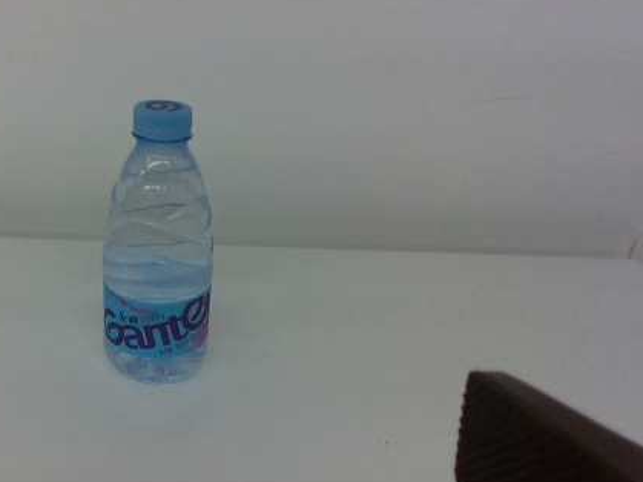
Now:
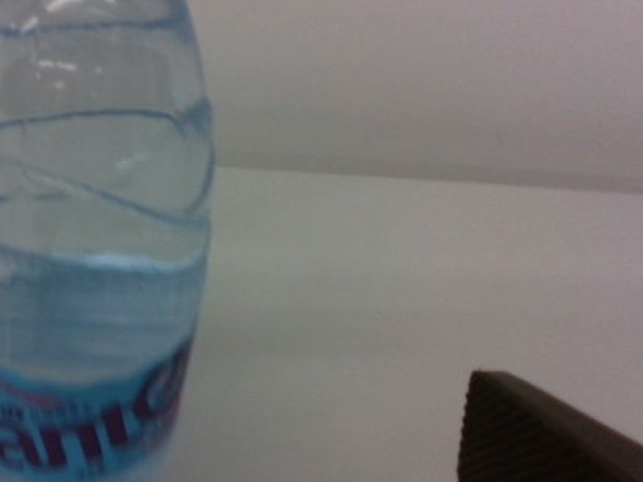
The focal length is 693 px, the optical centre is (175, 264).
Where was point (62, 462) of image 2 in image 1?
[153, 344]
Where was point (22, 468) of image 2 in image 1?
[136, 348]
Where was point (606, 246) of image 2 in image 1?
[501, 283]
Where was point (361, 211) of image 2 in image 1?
[334, 265]
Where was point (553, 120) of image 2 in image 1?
[479, 208]
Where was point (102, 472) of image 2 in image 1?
[170, 351]
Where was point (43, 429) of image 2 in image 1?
[145, 327]
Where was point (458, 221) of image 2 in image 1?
[398, 270]
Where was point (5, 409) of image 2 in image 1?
[130, 320]
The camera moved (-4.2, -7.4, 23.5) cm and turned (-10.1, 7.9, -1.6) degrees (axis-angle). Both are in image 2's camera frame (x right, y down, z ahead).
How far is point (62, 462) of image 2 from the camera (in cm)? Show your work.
Match in image 1: (153, 344)
Lens distortion: small
With the camera's turn undone = (153, 344) rotated by (10.1, -7.9, 1.6) degrees = (56, 220)
Parallax in y = 220 − 462 = -242 px
Pixels from centre = 220 − 264 = -44 px
Depth = (focal length × move down − pixels from centre × move ahead) ÷ parallax = (693 × (-7.4) − (-44) × 23.5) ÷ (-242) = (-5128.2 − (-1034)) ÷ (-242) = -4094.2 ÷ (-242) = 16.9 cm
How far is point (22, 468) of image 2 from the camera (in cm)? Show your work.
Match in image 1: (136, 348)
Lens distortion: small
With the camera's turn undone = (136, 348) rotated by (10.1, -7.9, 1.6) degrees = (38, 223)
Parallax in y = 223 − 468 = -245 px
Pixels from centre = 223 − 264 = -41 px
Depth = (focal length × move down − pixels from centre × move ahead) ÷ parallax = (693 × (-7.4) − (-41) × 23.5) ÷ (-245) = (-5128.2 − (-963.5)) ÷ (-245) = -4164.7 ÷ (-245) = 17.0 cm
